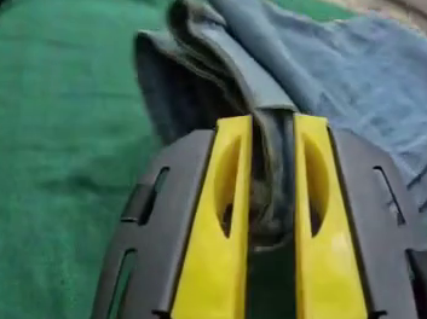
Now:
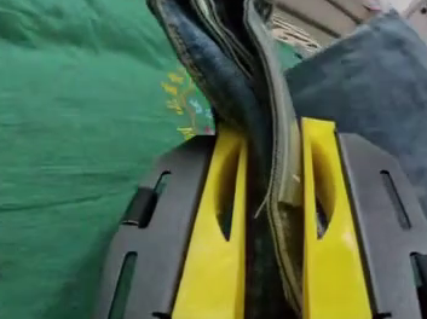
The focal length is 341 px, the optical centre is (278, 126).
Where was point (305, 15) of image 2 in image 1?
[412, 5]
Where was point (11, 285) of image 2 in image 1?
[127, 135]
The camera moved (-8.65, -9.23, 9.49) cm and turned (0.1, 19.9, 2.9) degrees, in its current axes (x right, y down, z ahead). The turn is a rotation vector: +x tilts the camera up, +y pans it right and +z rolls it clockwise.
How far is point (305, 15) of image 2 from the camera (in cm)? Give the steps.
In image 1: (412, 5)
Lens distortion: too large to triangulate
Depth ≈ 229.2 cm
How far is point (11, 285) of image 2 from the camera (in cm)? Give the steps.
In image 1: (127, 135)
Lens distortion: too large to triangulate
Depth ≈ 18.4 cm
